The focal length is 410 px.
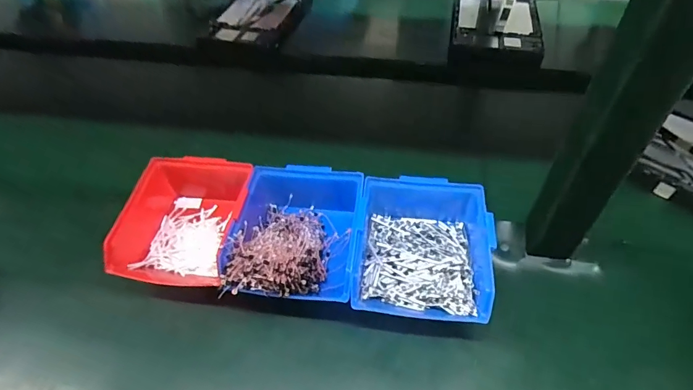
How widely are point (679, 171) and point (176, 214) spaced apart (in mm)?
596

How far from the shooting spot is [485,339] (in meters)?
0.380

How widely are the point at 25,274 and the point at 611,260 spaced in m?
0.829

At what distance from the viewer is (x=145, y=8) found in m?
1.139

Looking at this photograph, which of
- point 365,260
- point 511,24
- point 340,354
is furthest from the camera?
point 511,24

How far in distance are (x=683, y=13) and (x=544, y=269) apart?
0.261 m

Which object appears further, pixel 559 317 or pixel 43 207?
pixel 43 207

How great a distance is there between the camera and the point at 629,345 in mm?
370

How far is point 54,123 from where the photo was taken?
2.015ft

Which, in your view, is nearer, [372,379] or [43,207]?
[372,379]

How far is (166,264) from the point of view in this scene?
16.93 inches

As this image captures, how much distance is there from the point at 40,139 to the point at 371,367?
1.726 feet

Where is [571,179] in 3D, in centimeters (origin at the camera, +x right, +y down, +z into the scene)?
(18.7, -1.3, 33.9)

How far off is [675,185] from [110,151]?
88.5 cm

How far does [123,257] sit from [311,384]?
22.4 cm

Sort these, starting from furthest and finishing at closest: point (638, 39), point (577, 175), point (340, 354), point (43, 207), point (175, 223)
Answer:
point (43, 207), point (175, 223), point (340, 354), point (577, 175), point (638, 39)

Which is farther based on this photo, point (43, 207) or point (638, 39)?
point (43, 207)

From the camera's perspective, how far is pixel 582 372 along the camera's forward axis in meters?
0.356

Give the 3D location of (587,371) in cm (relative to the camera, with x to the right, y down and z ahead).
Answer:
(21.0, 15.4, 35.6)

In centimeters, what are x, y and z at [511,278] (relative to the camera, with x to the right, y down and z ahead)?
(16.8, 8.5, 41.5)

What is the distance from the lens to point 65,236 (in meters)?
0.707

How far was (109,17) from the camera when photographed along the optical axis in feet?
3.724

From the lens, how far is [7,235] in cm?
55.4
